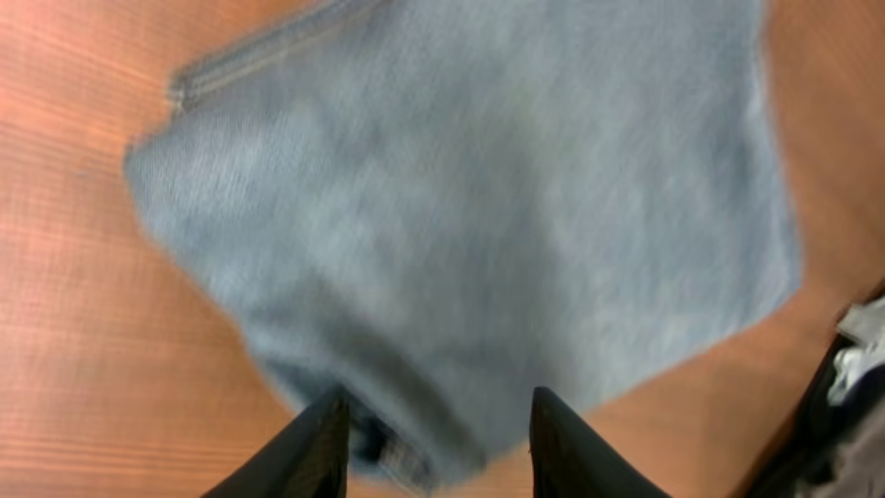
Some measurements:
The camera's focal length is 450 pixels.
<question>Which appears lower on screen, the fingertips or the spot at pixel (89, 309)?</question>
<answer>The fingertips</answer>
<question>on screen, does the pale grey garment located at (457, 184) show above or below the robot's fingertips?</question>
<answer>Above</answer>
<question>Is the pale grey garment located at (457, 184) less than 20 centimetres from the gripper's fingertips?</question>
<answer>Yes</answer>
